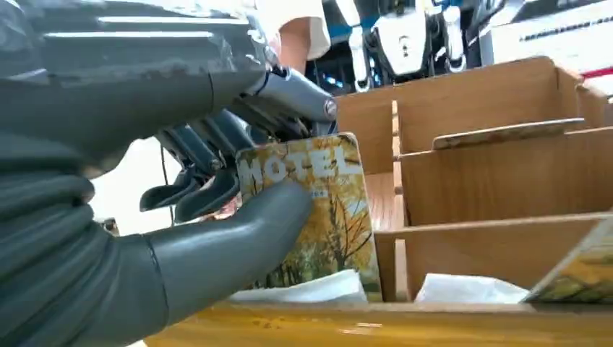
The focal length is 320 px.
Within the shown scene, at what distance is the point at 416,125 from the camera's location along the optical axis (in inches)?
9.17

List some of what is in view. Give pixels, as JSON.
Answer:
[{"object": "yellow card", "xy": [329, 209]}, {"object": "box", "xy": [499, 174]}]
